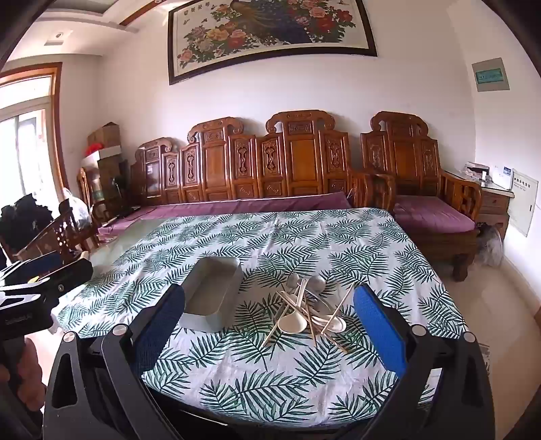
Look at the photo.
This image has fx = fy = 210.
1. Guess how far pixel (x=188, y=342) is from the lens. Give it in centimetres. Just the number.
35.1
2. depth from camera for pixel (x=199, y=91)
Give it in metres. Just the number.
1.454
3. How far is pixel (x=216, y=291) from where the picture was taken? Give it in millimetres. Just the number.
496
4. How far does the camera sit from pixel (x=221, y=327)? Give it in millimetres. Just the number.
382
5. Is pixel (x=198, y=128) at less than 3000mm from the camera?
yes
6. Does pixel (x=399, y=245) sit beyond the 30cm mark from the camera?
yes
